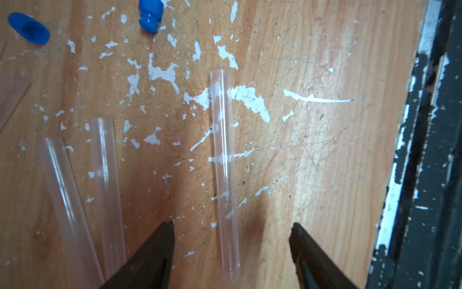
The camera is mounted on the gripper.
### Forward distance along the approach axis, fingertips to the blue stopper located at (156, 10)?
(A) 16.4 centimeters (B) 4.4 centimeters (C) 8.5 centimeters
C

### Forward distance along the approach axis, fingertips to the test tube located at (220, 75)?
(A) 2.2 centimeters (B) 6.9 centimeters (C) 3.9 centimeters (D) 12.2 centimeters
B

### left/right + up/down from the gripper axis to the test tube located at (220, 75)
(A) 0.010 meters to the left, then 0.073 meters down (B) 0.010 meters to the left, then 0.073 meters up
B

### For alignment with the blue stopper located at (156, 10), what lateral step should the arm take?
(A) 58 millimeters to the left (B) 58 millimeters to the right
A

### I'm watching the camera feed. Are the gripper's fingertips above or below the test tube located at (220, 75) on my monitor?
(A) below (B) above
A

